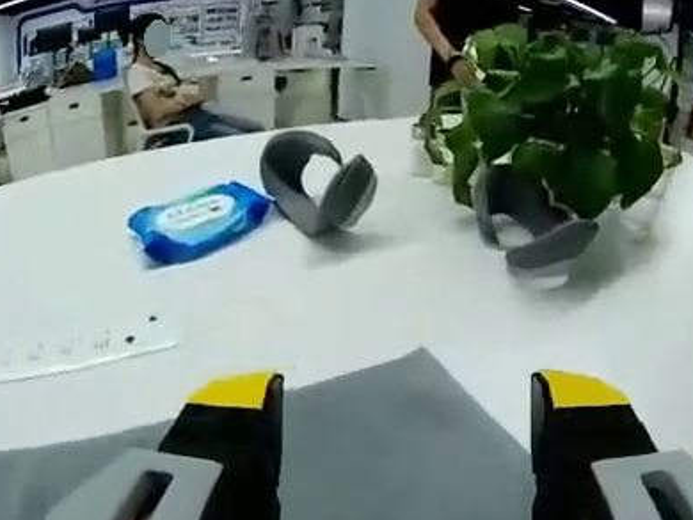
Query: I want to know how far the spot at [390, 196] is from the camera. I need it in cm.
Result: About 56.8 cm.
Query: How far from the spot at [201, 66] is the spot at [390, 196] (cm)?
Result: About 235.5 cm.
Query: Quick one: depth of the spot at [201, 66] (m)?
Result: About 2.254 m.
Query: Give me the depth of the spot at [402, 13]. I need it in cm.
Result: About 244.3 cm.
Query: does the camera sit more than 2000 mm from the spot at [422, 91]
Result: Yep.
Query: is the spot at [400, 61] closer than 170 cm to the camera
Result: Nope.
